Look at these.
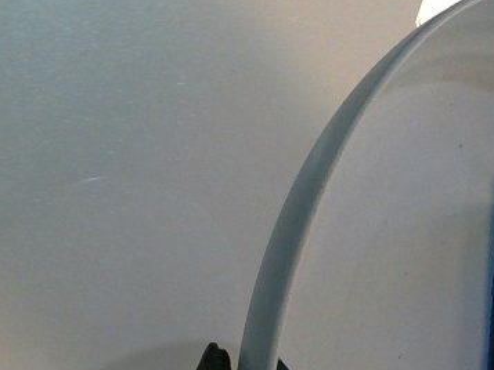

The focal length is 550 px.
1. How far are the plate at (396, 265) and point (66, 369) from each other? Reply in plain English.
I get 17.2cm.
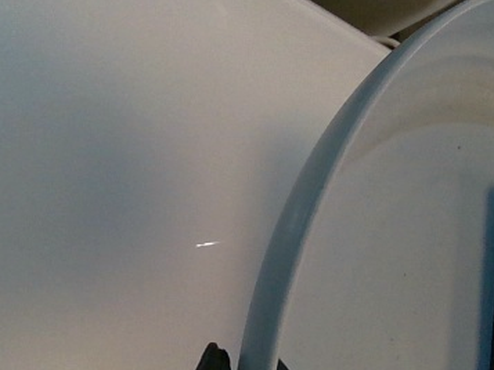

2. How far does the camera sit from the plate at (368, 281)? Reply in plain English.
13.1cm from the camera.
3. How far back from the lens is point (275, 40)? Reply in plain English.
The depth is 55.2cm.
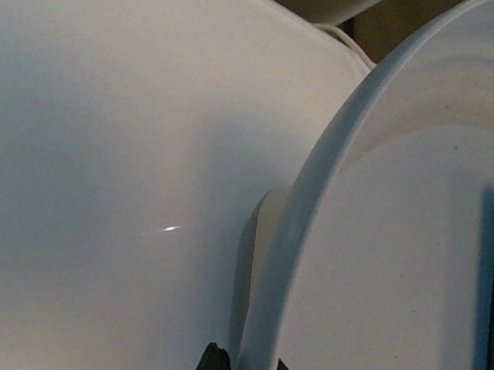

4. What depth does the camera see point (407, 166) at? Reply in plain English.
It's about 14.3cm away.
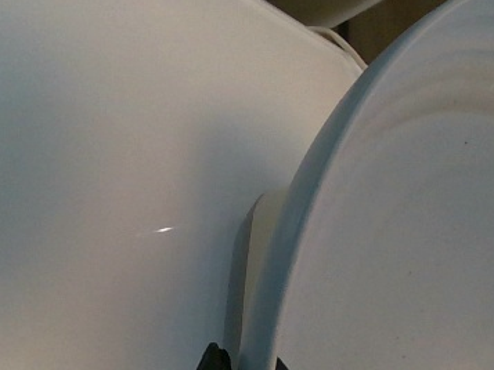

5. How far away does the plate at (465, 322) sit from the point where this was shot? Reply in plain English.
14.9cm or so.
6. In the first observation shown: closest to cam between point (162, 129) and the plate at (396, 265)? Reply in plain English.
The plate at (396, 265) is nearer the lens.
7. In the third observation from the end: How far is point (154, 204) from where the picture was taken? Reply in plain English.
Looks like 42.3cm.
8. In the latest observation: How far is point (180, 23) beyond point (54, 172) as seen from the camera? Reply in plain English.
It's 12.3cm farther away.
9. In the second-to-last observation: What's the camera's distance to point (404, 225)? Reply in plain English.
Point (404, 225) sits about 14.1cm away.
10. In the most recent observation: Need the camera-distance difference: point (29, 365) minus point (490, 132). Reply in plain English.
19.2cm behind.
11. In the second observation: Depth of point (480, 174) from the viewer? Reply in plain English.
The camera is 16.5cm from point (480, 174).
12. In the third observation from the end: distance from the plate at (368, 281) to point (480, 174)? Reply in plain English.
Approximately 5.6cm.
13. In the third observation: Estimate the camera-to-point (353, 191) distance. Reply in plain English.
12.8cm, roughly.
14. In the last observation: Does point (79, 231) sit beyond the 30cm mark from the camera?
yes
